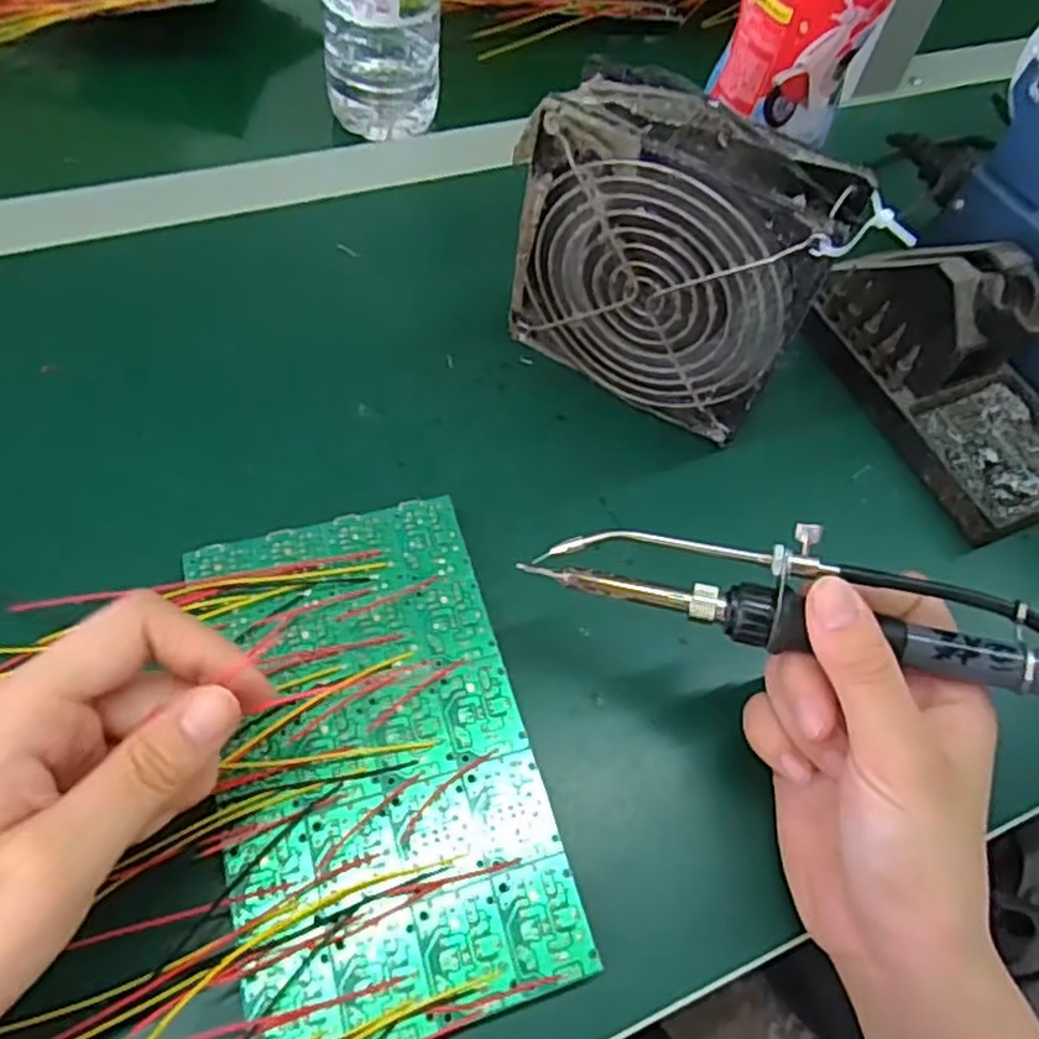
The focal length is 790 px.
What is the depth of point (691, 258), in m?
0.305
